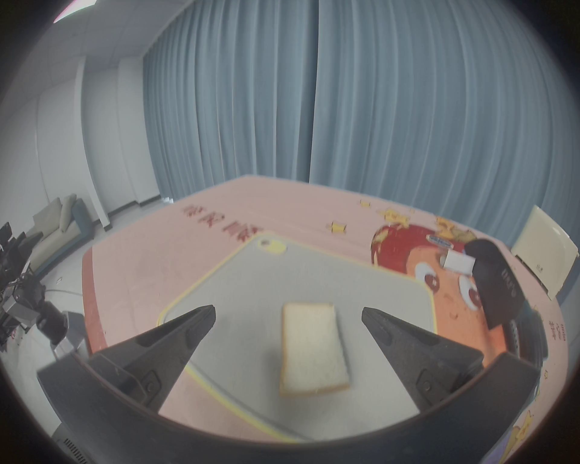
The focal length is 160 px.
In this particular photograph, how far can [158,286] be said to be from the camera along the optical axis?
15.0 centimetres

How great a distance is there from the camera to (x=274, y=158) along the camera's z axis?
102.3 centimetres

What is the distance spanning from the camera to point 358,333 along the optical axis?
0.116 meters

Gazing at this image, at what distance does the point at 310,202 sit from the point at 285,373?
1.082 feet

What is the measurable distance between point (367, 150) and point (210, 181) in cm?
152.0

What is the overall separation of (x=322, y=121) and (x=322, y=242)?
0.833 meters

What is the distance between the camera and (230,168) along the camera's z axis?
133.3cm

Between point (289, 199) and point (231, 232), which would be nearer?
point (231, 232)

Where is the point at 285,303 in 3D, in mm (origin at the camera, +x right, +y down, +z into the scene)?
(-4, 69, 144)

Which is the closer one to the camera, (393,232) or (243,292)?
(243,292)

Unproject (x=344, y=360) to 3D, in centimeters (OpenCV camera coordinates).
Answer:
(4.3, 10.0, 9.8)

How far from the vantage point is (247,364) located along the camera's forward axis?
0.095m

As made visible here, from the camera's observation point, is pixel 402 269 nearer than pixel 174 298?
No

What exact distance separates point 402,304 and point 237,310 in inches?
6.70

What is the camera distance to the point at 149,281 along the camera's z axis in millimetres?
154

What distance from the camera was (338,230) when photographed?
266 mm

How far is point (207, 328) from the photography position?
8.5 centimetres

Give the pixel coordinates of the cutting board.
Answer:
(241, 284)
